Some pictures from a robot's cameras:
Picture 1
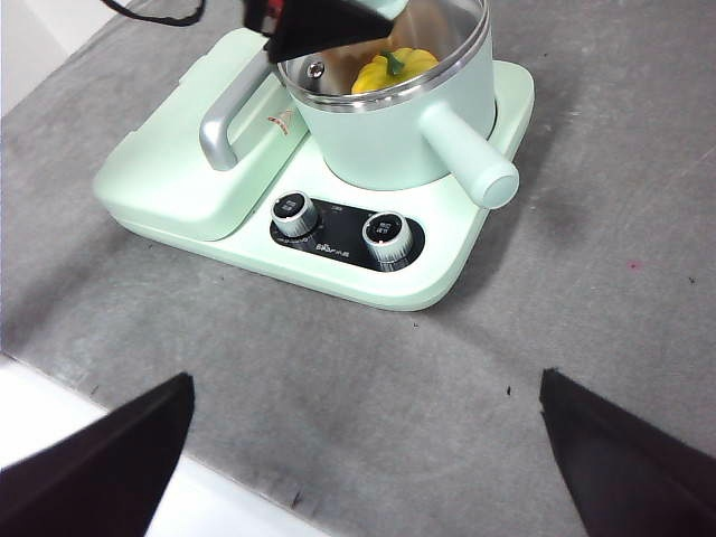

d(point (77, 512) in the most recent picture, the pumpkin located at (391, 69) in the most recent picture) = 364 mm.
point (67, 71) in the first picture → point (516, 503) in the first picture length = 905 mm.
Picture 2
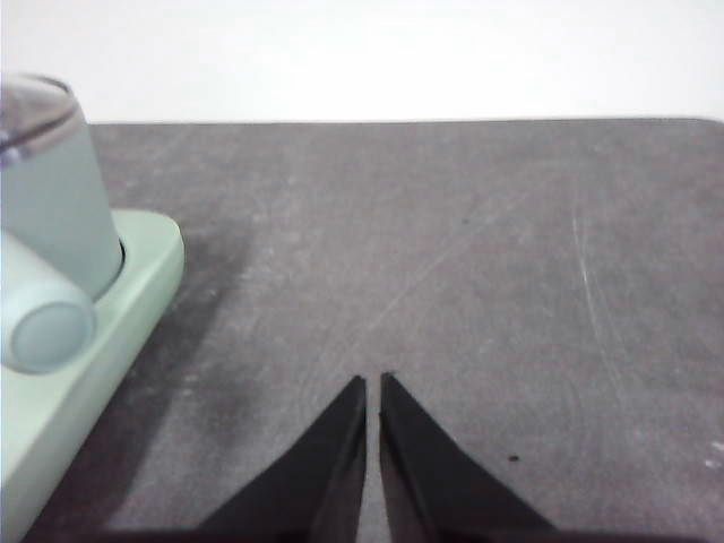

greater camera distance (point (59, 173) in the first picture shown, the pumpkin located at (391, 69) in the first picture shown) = Point (59, 173) in the first picture shown.
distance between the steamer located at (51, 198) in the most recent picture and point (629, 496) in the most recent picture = 292 mm.
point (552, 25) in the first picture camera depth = 547 mm.
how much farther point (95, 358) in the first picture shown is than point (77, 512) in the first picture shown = 379 mm.
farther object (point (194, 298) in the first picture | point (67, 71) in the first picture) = Point (67, 71) in the first picture.
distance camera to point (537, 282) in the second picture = 367 mm.
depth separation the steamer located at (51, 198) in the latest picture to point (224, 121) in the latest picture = 462 mm.
